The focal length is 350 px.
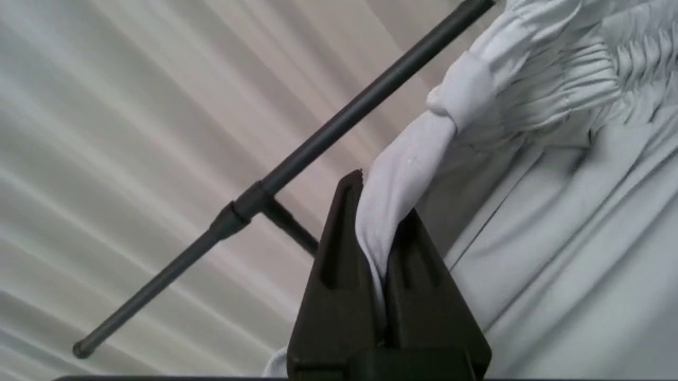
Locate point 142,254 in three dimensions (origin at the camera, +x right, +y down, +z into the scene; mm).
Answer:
(-660, 204, 1145)

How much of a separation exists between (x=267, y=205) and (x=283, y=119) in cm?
67.1

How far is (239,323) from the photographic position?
131.6 cm

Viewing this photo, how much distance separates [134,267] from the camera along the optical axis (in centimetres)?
115.6

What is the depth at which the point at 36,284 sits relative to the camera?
44.08 inches

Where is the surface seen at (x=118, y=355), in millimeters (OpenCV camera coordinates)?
(-814, 596, 1250)

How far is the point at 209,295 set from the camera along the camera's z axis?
124.6 cm

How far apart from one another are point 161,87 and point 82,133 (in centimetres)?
27.2

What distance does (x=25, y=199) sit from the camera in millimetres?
1014

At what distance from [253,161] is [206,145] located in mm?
149

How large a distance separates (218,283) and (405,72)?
1.107 meters

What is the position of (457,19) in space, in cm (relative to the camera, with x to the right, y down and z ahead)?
(12.2, -18.0, 34.9)

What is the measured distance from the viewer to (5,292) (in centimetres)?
110.3

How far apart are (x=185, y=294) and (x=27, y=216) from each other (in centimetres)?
53.9

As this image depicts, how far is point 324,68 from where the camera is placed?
982 mm

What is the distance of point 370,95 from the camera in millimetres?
365

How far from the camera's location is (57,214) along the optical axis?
1046 millimetres

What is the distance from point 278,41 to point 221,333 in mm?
1071

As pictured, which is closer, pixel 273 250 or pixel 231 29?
pixel 231 29

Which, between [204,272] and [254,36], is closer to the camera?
[254,36]
